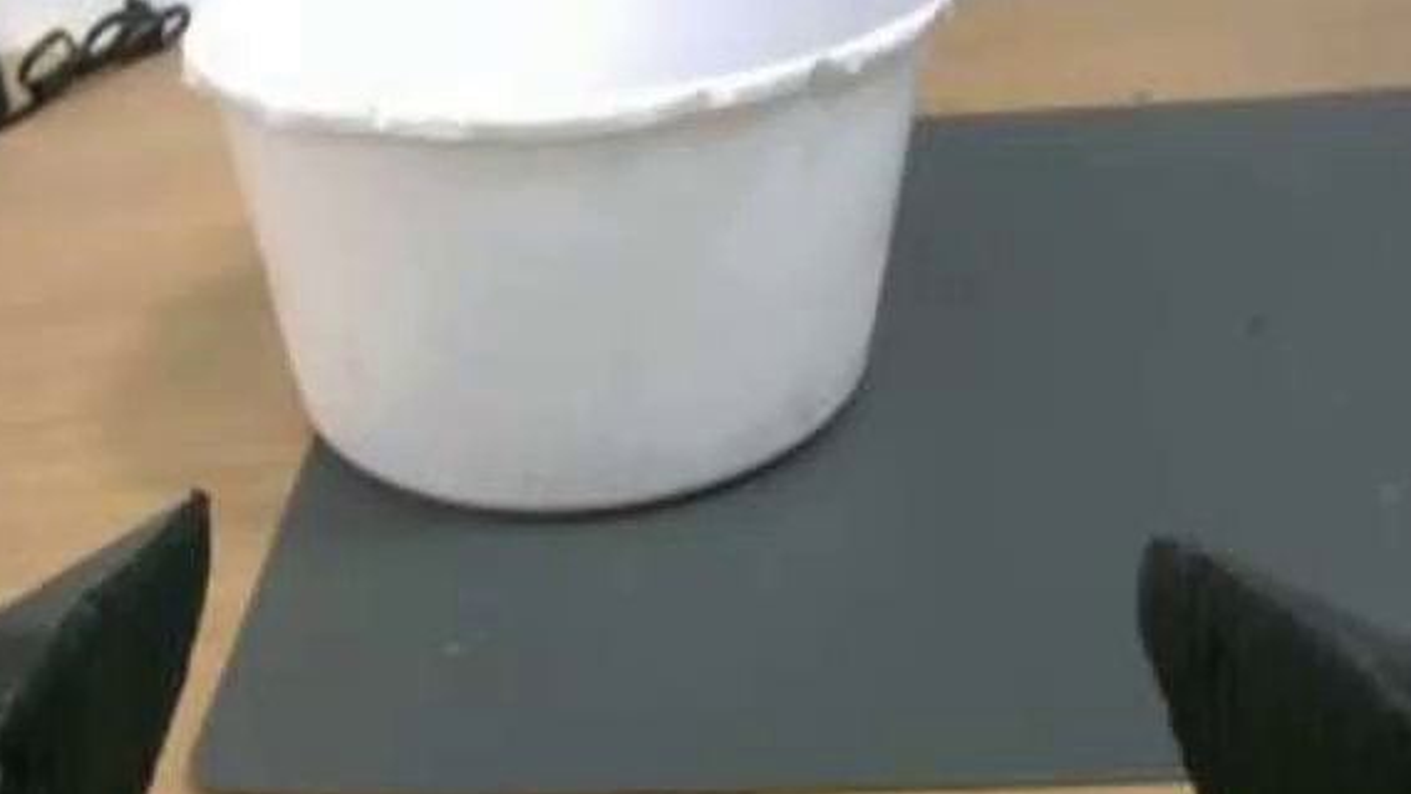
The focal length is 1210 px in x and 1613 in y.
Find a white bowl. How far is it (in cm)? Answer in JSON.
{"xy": [566, 162], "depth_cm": 28.6}
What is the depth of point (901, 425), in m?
0.38
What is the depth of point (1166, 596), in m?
0.12
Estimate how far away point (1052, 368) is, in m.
0.40
